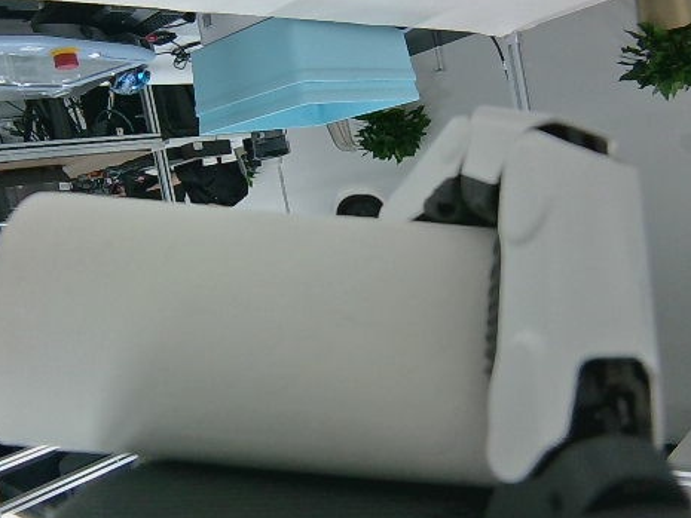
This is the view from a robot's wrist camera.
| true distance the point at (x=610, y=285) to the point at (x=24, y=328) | 3 inches |
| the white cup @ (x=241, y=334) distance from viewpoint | 4 inches |
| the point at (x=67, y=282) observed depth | 4 inches |
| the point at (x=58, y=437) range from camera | 4 inches |
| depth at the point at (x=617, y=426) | 3 inches |
